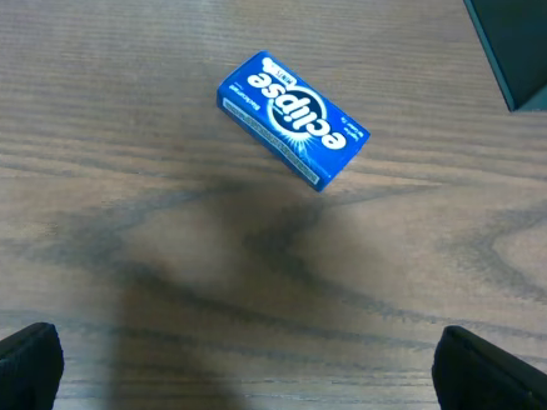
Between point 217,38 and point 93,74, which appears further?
point 217,38

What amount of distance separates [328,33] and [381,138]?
8.0 cm

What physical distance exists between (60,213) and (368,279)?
160 mm

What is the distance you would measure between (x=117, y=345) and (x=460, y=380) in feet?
0.488

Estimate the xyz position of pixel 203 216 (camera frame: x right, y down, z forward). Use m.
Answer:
(-0.036, 0.006, 0.209)

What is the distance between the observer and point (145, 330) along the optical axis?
0.609 ft

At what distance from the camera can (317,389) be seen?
0.616 ft

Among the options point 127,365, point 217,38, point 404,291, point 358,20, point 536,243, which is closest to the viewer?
point 127,365

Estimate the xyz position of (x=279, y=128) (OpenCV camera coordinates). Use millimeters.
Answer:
(3, -39, 207)

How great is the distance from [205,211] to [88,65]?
0.115 meters

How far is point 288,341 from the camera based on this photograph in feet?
0.634

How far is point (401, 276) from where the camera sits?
0.213 m

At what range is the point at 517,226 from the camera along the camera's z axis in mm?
232

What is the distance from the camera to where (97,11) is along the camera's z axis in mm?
246

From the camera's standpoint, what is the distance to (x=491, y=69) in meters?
0.271

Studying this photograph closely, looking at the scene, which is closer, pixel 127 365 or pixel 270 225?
pixel 127 365

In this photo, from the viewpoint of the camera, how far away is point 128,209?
20.4 centimetres

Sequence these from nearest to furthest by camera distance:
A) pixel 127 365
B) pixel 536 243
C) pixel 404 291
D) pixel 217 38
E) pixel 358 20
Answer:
pixel 127 365
pixel 404 291
pixel 536 243
pixel 217 38
pixel 358 20

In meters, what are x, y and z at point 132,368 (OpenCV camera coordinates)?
(-0.064, 0.074, 0.179)

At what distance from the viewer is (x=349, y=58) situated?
25.8 cm

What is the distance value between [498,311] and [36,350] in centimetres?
21.1

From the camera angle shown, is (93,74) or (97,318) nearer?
(97,318)
